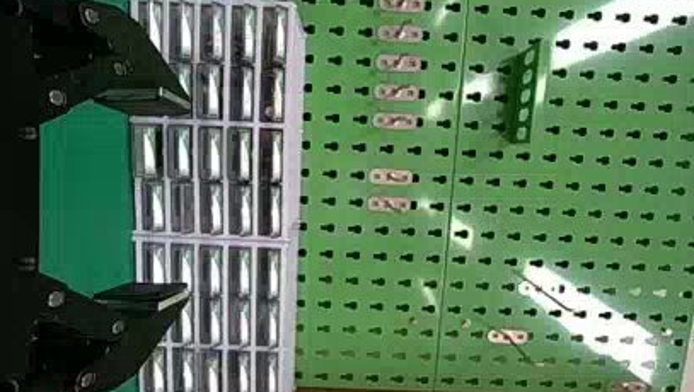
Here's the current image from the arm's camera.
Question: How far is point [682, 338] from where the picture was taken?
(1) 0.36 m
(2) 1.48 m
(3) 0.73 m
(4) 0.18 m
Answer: (3) 0.73 m

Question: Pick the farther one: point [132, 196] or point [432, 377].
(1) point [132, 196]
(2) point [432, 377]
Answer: (2) point [432, 377]

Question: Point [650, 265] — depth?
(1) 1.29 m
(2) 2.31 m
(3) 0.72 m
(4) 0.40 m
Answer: (3) 0.72 m

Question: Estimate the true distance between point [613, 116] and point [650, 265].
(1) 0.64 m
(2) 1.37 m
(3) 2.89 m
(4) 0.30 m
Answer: (4) 0.30 m

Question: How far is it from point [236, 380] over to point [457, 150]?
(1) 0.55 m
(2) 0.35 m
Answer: (1) 0.55 m

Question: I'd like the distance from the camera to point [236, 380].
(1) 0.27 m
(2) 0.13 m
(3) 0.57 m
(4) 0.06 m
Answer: (3) 0.57 m

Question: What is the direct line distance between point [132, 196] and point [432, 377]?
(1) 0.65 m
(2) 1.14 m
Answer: (1) 0.65 m

